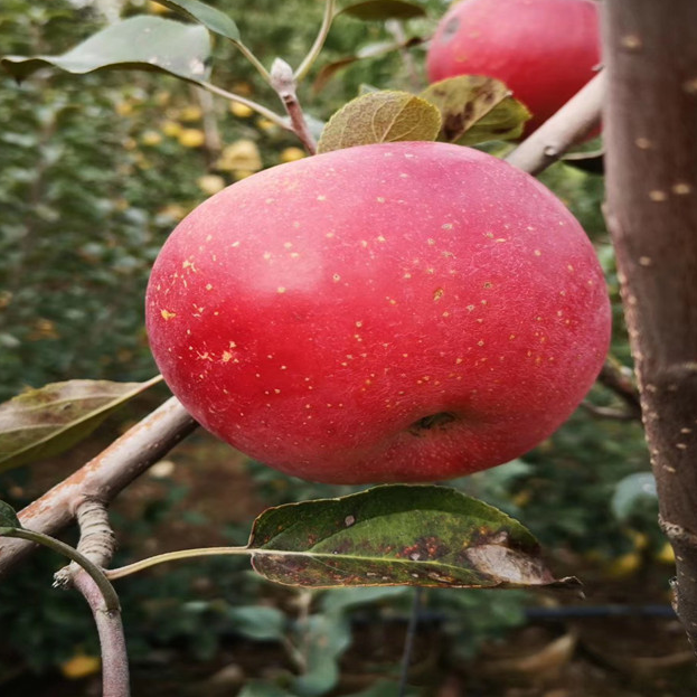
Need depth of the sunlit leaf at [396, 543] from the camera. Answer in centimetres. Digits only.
22.3

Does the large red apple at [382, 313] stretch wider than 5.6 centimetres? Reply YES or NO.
YES

